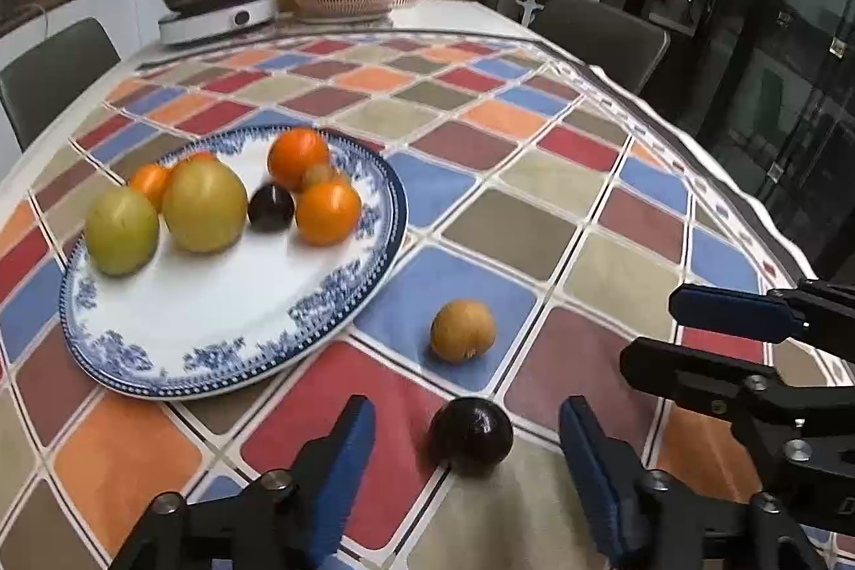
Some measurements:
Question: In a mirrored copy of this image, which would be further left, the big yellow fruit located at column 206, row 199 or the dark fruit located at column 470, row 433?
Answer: The dark fruit.

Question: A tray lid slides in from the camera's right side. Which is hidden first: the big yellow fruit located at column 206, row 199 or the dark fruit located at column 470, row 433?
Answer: The dark fruit.

